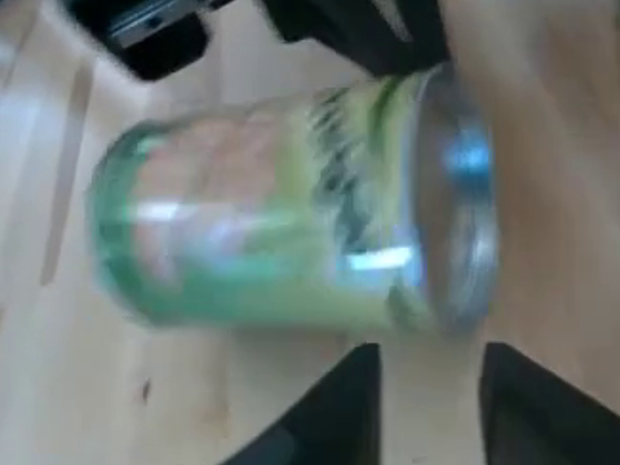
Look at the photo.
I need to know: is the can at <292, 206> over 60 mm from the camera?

yes

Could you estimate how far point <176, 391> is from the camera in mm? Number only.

217

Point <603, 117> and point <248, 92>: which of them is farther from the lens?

point <248, 92>

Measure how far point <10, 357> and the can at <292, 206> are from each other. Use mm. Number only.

194

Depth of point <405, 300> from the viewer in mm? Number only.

133

